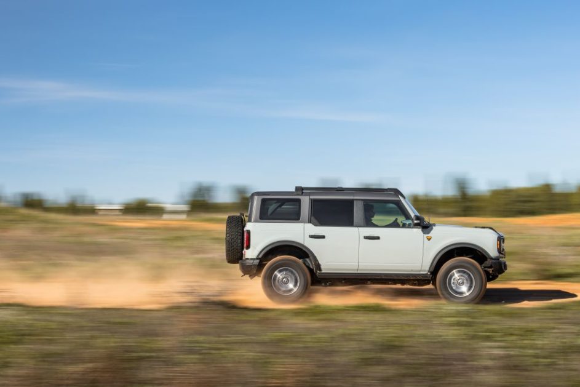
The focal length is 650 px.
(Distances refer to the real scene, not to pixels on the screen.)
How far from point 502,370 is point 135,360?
356cm

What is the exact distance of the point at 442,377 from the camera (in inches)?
238

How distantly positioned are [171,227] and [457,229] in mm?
16301

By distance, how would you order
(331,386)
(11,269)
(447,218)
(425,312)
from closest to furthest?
(331,386), (425,312), (11,269), (447,218)

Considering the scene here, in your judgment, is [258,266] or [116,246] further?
[116,246]

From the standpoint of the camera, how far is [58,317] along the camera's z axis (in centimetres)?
901

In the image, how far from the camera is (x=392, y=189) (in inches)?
435

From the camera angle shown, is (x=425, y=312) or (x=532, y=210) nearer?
(x=425, y=312)

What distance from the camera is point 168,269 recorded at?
1599 cm

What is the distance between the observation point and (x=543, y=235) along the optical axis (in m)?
21.8

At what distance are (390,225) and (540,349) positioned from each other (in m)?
4.28

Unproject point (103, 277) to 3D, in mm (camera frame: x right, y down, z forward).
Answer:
(-4202, 1887, 14717)

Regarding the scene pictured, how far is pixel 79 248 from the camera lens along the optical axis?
19362 mm

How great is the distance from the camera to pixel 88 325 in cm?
823

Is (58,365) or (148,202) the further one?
(148,202)

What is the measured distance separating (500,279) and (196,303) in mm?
7752

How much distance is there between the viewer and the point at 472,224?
26212 millimetres

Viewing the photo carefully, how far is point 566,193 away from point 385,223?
2341 centimetres

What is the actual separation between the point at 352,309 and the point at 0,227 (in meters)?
17.5

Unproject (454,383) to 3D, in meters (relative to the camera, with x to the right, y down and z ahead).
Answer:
(1.49, 1.72, 5.93)

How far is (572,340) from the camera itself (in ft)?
24.2

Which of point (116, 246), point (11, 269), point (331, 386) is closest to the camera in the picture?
point (331, 386)

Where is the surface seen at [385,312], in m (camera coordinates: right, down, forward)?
(1.42, 1.77, 9.70)
